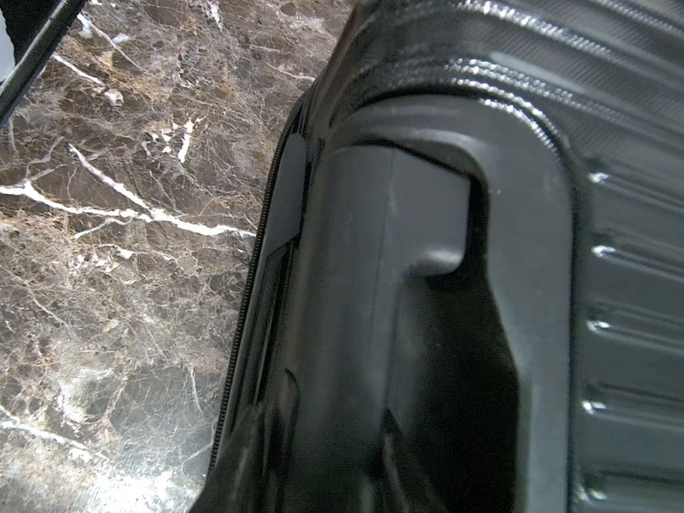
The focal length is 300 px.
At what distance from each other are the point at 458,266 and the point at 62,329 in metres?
0.285

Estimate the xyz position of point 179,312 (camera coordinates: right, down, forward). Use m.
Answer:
(-0.139, 0.044, 0.241)

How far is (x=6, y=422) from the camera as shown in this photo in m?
0.193

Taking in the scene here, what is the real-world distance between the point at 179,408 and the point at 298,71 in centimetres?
32.1

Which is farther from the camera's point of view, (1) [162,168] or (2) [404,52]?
(1) [162,168]

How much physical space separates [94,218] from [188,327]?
117 millimetres

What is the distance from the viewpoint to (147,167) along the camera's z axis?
0.814 ft

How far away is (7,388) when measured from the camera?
19.6 cm

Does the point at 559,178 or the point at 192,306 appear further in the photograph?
the point at 192,306

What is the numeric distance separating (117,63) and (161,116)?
0.202ft

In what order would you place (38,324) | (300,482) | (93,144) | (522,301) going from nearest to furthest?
1. (300,482)
2. (522,301)
3. (38,324)
4. (93,144)

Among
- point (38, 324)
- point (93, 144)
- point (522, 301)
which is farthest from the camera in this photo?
point (93, 144)

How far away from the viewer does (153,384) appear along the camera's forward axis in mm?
227

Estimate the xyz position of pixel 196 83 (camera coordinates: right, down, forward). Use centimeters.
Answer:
(-14.2, -15.7, 27.4)

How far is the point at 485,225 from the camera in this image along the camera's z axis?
81 millimetres

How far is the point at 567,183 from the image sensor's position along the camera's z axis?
89mm

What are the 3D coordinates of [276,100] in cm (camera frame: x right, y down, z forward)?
(-6.8, -14.9, 29.7)

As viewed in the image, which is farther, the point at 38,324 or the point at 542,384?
the point at 38,324

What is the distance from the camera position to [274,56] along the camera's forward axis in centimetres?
30.4

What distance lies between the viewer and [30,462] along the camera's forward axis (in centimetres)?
19.5

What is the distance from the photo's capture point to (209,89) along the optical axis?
27.7cm

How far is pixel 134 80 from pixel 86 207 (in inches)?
4.71

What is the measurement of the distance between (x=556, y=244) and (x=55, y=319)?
1.021 ft
